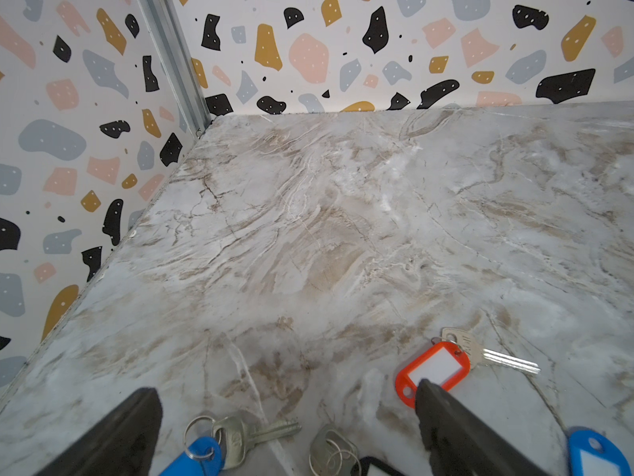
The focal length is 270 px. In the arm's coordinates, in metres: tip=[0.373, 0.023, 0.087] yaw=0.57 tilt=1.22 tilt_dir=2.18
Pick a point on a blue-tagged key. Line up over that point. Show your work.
Blue-tagged key: pixel (598, 458)
Where the gripper would land: (304, 442)
Error right in the picture ~ 0.143 m
Error up in the picture ~ -0.010 m
Picture right, in the arm's axes = (cos(yaw), sin(yaw)) = (cos(0.57), sin(0.57)) = (0.842, 0.540)
Picture up, in the arm's axes = (-sin(yaw), cos(yaw)) = (-0.540, 0.842)
Move = error right * picture right + error up * picture up = 0.143 * (0.842, 0.540) + (-0.010) * (-0.540, 0.842) = (0.126, 0.069) m
Goal = tip + move = (0.373, 0.023) + (0.126, 0.069) = (0.499, 0.092) m
Distance to move = sqrt(0.126**2 + 0.069**2) = 0.144 m
Lined up before the move (within 0.02 m)? 0.144 >= 0.02, so no
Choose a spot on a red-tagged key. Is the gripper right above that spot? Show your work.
Red-tagged key: pixel (442, 365)
Where the gripper would land: (304, 442)
Error right in the picture ~ 0.086 m
Error up in the picture ~ 0.034 m
Picture right, in the arm's axes = (cos(yaw), sin(yaw)) = (cos(0.57), sin(0.57)) = (0.842, 0.540)
Picture up, in the arm's axes = (-sin(yaw), cos(yaw)) = (-0.540, 0.842)
Move = error right * picture right + error up * picture up = 0.086 * (0.842, 0.540) + 0.034 * (-0.540, 0.842) = (0.054, 0.075) m
Goal = tip + move = (0.373, 0.023) + (0.054, 0.075) = (0.427, 0.098) m
Distance to move = sqrt(0.054**2 + 0.075**2) = 0.092 m
Lined up (within 0.02 m)? 0.092 >= 0.02, so no
